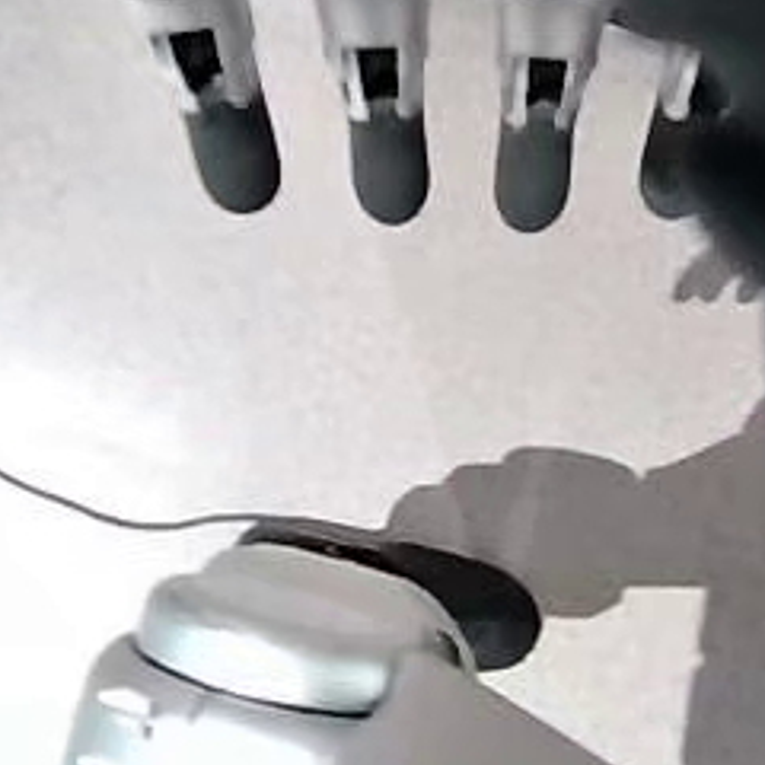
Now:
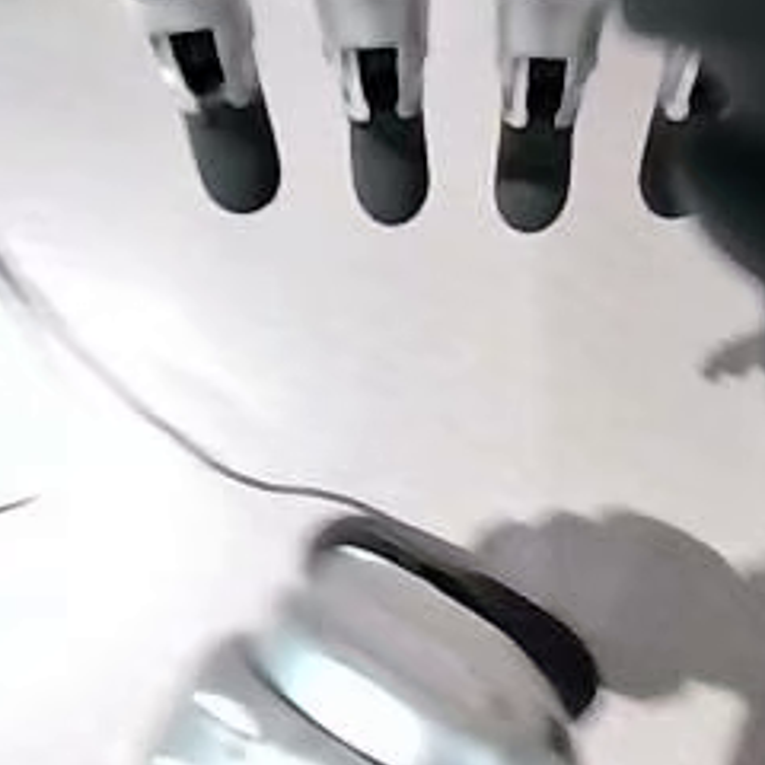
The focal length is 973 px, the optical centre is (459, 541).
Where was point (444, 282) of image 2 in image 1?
[290, 283]
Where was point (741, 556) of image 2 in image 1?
[632, 461]
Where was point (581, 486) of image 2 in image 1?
[471, 437]
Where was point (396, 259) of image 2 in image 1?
[239, 274]
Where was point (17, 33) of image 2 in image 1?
out of view
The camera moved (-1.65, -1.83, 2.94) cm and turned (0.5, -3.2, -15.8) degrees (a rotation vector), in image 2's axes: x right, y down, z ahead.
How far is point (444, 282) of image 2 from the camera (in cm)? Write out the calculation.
Same point in image 1: (290, 283)
Lens distortion: small
Without the rotation = (290, 283) rotated by (-0.5, 3.2, 15.8) degrees = (420, 265)
Parallax in x = 420 - 444 = -24 px
Pixels from centre = 420 - 459 = -39 px
Depth = (focal length · move right - pixels from centre · move ahead) / parallax = (973 · (-1.65) - (-39) · 2.94) / (-24) = (-1605.45 - (-114.66)) / (-24) = -1490.79 / (-24) = 62.1 cm
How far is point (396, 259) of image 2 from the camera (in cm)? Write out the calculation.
Same point in image 1: (239, 274)
Lens distortion: small
Without the rotation = (239, 274) rotated by (-0.5, 3.2, 15.8) degrees = (374, 243)
Parallax in x = 374 - 396 = -22 px
Pixels from centre = 374 - 459 = -85 px
Depth = (focal length · move right - pixels from centre · move ahead) / parallax = (973 · (-1.65) - (-85) · 2.94) / (-22) = (-1605.45 - (-249.9)) / (-22) = -1355.55 / (-22) = 61.6 cm
